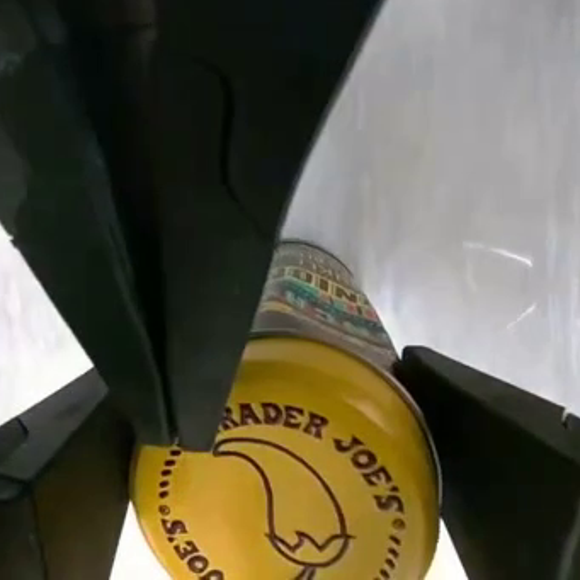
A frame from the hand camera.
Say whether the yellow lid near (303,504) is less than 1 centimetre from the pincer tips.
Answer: No
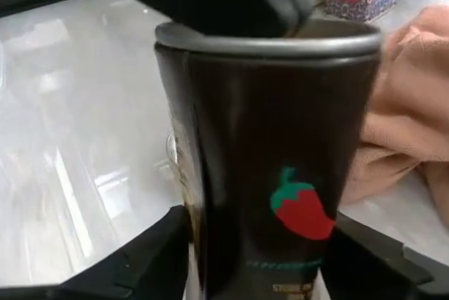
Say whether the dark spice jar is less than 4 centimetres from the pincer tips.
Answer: No
